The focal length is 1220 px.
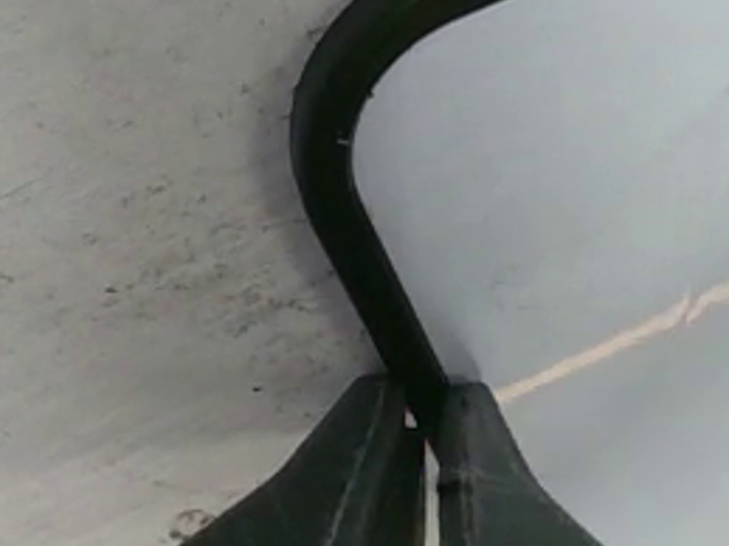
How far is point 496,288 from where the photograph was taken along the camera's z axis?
0.465 ft

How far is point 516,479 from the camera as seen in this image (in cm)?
10.7

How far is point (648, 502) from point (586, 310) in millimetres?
43

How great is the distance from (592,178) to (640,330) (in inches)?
1.04

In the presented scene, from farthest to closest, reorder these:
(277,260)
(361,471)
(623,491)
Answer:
(623,491)
(277,260)
(361,471)

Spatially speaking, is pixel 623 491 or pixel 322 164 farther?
pixel 623 491

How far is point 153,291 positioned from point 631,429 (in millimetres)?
69

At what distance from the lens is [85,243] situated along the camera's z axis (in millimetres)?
127

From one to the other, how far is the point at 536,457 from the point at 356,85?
0.215 feet

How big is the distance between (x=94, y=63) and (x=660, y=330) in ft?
0.255

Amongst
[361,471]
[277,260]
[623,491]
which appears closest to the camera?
[361,471]

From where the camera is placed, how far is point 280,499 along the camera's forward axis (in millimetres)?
102

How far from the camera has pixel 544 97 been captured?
126 mm

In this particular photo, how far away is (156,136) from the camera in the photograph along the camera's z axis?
0.395ft

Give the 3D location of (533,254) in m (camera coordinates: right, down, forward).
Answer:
(0.020, -0.002, 0.140)

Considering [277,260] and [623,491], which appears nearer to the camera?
[277,260]

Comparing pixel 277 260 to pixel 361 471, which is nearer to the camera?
pixel 361 471

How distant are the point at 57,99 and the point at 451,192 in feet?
0.136

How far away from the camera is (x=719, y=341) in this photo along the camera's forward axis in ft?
0.512

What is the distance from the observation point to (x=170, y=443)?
149 millimetres

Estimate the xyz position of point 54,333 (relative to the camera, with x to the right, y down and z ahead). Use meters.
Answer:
(-0.033, 0.006, 0.134)

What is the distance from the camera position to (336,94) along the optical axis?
0.393 ft

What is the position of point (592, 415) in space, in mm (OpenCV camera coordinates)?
(31, 19, 160)
